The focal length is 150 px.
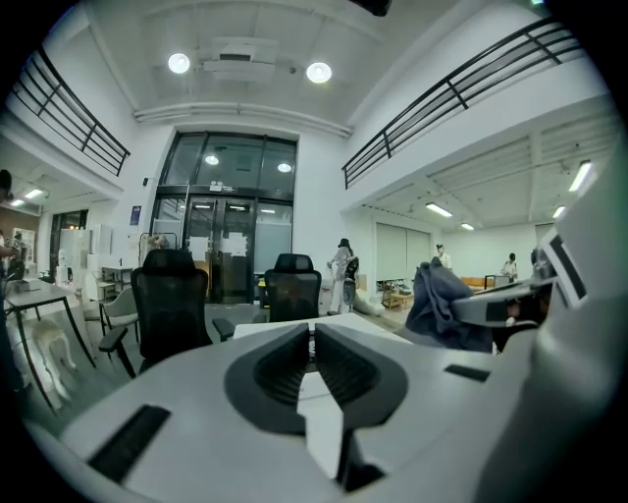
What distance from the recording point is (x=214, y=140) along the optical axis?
2.970 metres

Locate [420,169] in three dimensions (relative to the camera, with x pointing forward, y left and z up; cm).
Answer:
(163.0, -151.0, 114.7)

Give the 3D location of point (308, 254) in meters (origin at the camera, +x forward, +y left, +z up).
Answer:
(3.395, 0.071, -0.069)

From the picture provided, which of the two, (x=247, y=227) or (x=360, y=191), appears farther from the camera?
(x=247, y=227)

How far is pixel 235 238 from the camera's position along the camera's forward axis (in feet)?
10.234

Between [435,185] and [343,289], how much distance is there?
265.8 centimetres

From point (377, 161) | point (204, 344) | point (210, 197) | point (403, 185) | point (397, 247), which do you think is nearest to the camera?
point (204, 344)

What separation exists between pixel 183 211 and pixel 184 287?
3.038 metres

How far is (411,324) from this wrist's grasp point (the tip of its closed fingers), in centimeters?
16.4

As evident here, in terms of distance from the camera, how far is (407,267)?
4.547 meters

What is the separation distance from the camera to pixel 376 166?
8.735 feet

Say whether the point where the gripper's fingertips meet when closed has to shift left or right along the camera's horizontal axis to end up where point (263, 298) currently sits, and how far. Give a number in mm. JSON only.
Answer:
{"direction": "left", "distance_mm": 1020}

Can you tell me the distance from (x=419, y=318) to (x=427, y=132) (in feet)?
9.565

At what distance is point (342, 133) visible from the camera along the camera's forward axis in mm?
3577

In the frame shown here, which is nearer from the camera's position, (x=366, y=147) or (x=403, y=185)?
(x=403, y=185)

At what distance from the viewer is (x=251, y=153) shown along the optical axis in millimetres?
3297

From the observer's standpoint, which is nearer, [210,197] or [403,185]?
[403,185]

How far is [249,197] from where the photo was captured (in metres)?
3.219

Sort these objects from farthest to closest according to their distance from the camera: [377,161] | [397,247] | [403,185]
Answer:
[397,247]
[377,161]
[403,185]

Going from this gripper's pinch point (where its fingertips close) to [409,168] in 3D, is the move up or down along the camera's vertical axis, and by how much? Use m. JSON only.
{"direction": "up", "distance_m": 1.277}

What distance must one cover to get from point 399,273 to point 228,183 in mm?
5577

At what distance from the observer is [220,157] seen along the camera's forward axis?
9.953 feet

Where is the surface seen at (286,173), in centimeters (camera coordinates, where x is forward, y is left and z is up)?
(357.9, 66.9, 205.4)

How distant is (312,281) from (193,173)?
3.877 meters

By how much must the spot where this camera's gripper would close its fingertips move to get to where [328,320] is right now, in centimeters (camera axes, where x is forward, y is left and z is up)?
(67.9, -8.5, -33.5)

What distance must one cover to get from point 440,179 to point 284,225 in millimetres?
3476

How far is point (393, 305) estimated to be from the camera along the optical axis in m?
3.775
